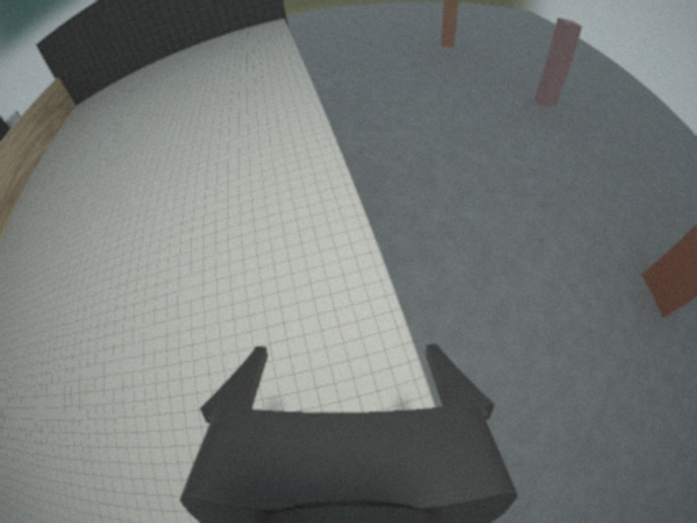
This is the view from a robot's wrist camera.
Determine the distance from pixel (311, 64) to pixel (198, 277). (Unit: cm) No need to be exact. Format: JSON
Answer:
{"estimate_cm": 244}
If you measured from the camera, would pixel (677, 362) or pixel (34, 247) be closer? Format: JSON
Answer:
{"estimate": "pixel (34, 247)"}
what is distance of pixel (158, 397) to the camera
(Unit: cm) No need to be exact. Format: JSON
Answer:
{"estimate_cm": 26}
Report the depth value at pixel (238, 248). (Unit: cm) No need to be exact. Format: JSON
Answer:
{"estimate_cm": 34}
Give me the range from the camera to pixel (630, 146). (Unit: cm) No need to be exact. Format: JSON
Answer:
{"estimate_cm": 150}
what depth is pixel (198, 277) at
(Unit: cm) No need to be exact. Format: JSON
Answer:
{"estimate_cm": 33}
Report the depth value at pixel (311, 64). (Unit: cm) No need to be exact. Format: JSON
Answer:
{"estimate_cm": 215}
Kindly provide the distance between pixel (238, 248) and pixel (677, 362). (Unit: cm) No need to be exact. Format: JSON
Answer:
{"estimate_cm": 178}
